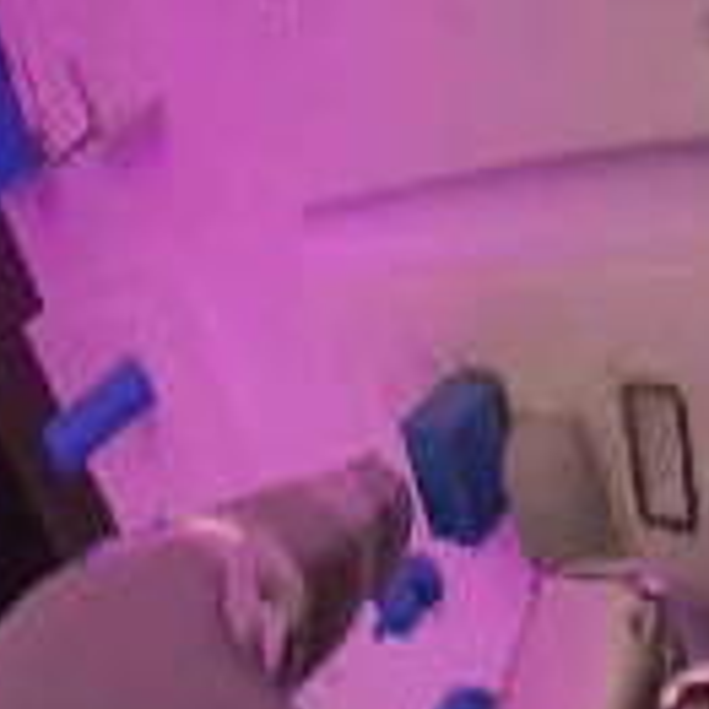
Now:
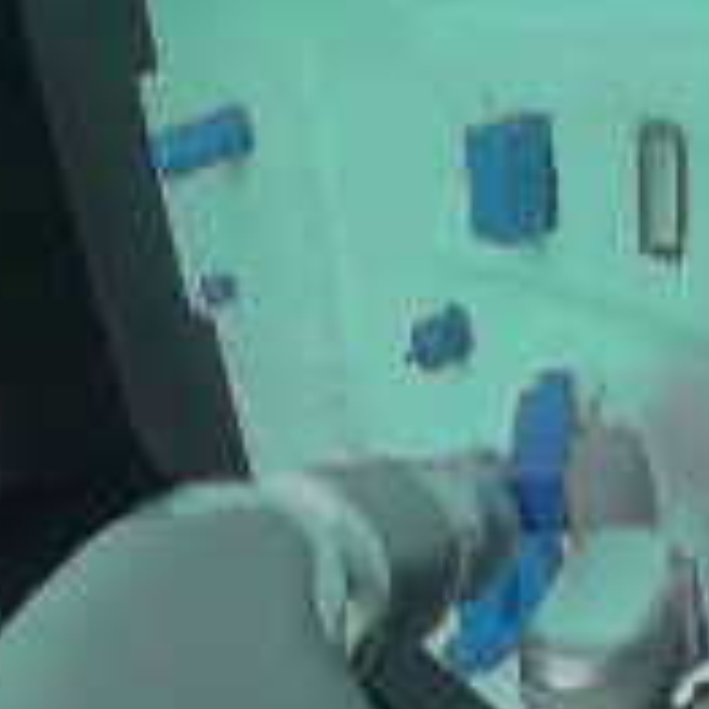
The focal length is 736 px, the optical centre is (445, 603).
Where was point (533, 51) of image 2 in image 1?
[469, 296]
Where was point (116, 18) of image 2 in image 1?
out of view
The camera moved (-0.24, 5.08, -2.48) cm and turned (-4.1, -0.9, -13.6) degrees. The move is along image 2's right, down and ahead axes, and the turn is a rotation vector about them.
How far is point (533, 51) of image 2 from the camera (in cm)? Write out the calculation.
Match in image 1: (469, 296)
Lens distortion: too large to triangulate
Estimated depth ≈ 15.1 cm
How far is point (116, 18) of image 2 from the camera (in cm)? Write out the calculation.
Match in image 1: out of view, so can't triangulate
Estimated depth ≈ 34.5 cm
